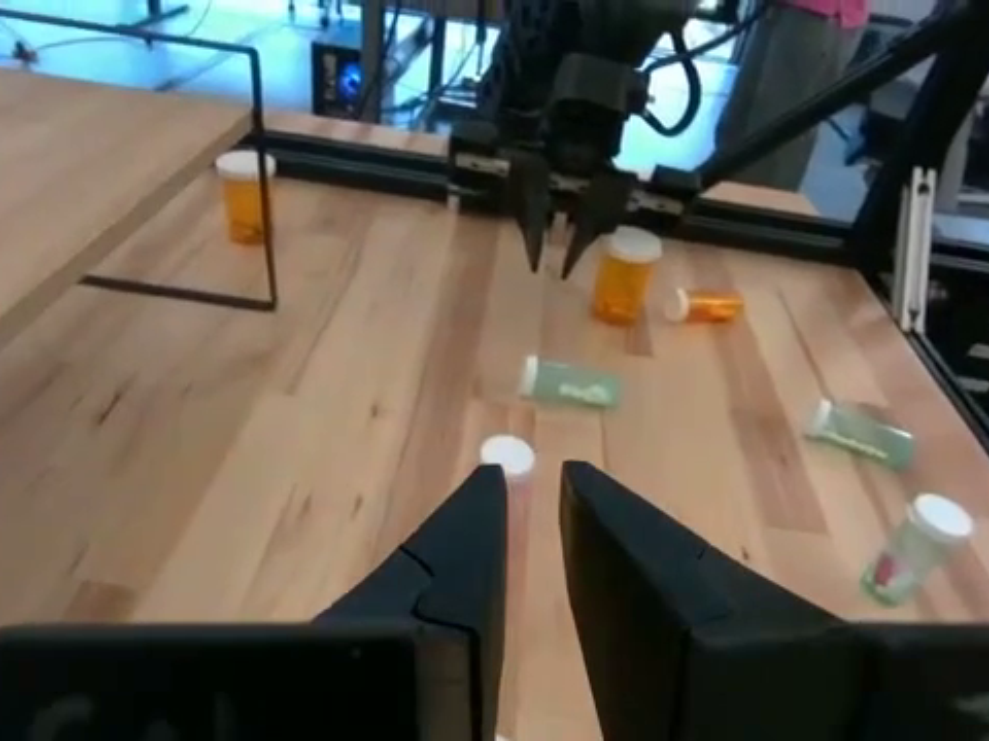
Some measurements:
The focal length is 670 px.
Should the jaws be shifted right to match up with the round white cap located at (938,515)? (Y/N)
Y.
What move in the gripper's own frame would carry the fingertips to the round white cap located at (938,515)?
Right by 216 millimetres; down by 118 millimetres; forward by 183 millimetres.
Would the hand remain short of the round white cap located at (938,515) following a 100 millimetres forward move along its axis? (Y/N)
Y.
